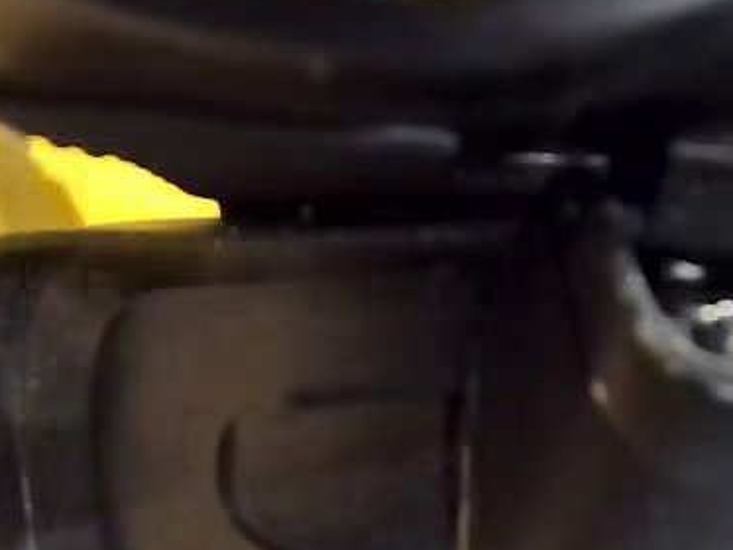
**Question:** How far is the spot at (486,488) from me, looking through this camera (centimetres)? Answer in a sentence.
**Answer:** Along the camera's viewing axis, the spot at (486,488) is 7.1 cm out.

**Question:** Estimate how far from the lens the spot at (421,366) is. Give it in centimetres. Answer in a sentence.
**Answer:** The spot at (421,366) appears at a camera distance of 9.1 cm.

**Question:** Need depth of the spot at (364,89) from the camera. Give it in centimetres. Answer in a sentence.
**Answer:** From the lens, the spot at (364,89) is about 5.2 cm away.

